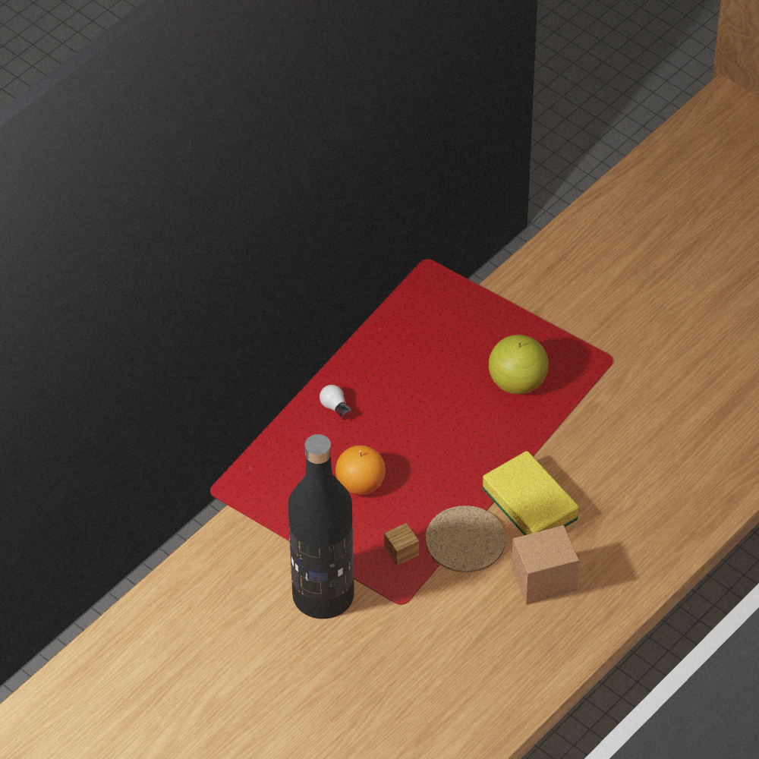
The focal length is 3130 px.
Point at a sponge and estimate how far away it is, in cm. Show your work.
Pixel: (530, 495)
Edge pixels: (508, 517), (552, 477)
Size in the image = √((552 − 508)² + (517 − 477)²) = 59 px
True size ≈ 7.5 cm
Depth = focal length × true size ÷ size in the image = 3130 × 7.5 ÷ 59 = 397.9 cm
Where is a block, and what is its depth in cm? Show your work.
Pixel: (401, 543)
Edge pixels: (394, 529), (408, 559)
Size in the image = √((408 − 394)² + (559 − 529)²) = 33 px
True size ≈ 4.1 cm
Depth = focal length × true size ÷ size in the image = 3130 × 4.1 ÷ 33 = 388.9 cm
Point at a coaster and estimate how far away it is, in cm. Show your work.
Pixel: (465, 539)
Edge pixels: (426, 538), (505, 538)
Size in the image = 505 − 426 = 79 px
True size ≈ 9.8 cm
Depth = focal length × true size ÷ size in the image = 3130 × 9.8 ÷ 79 = 388.3 cm
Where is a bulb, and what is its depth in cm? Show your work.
Pixel: (335, 401)
Edge pixels: (323, 388), (350, 415)
Size in the image = √((350 − 323)² + (415 − 388)²) = 38 px
True size ≈ 5.0 cm
Depth = focal length × true size ÷ size in the image = 3130 × 5.0 ÷ 38 = 411.8 cm
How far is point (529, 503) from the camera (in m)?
3.90
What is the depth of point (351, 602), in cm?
383.8
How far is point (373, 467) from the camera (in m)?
3.91
